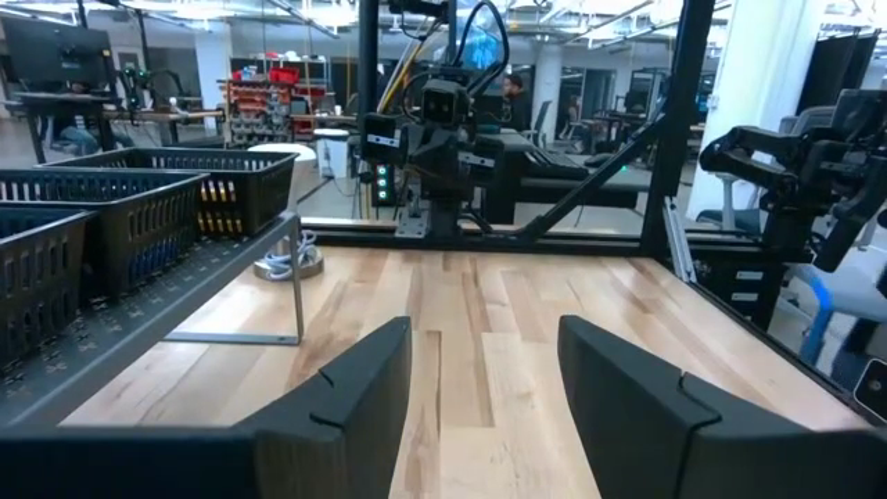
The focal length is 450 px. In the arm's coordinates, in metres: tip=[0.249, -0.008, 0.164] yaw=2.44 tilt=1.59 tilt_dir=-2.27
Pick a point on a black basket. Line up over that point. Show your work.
Black basket: at (42, 233)
Going straight down, the gripper lands: below the picture
Error right in the picture ≈ -0.171 m
Error up in the picture ≈ 0.070 m
Picture right, in the arm's axes = (cos(yaw), sin(yaw)) = (cos(2.44), sin(2.44)) = (-0.764, 0.645)
Picture up, in the arm's axes = (-sin(yaw), cos(yaw)) = (-0.645, -0.764)
Move = error right × picture right + error up × picture up = -0.171 × (-0.764, 0.645) + 0.070 × (-0.645, -0.764) = (0.085, -0.164) m
Goal = tip + move = (0.249, -0.008) + (0.085, -0.164) = (0.334, -0.172) m
Distance to move = √(0.085² + (-0.164)²) = 0.185 m
Lined up before moving (within 0.02 m)? 0.185 ≥ 0.02, so no
